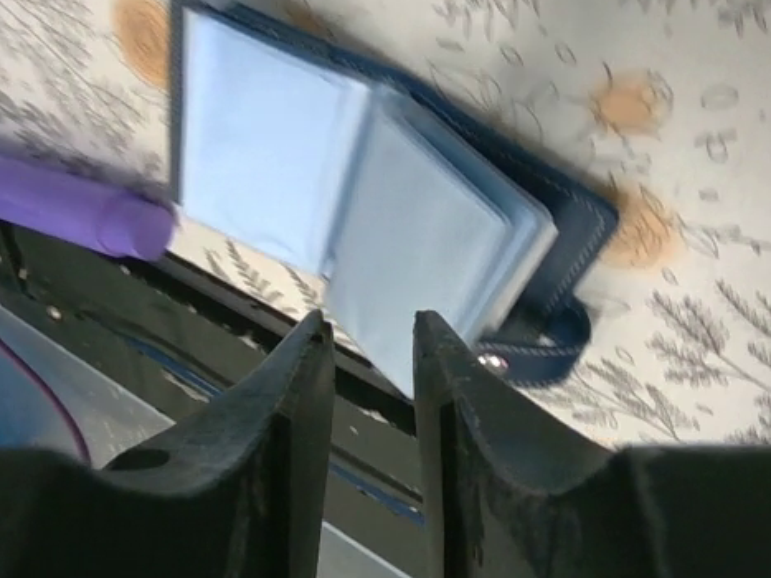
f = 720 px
After a quarter turn to the left, which edge would the card holder @ x=532, y=349 be closer to, the bottom or top?
top
Would turning the camera left swing it away from or toward the card holder @ x=532, y=349?
away from
